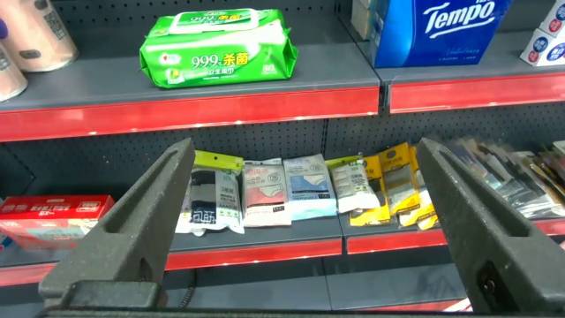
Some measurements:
Prompt: Find the true width of the white pack @ (267, 213). Measure in mm.
Response: roughly 110 mm

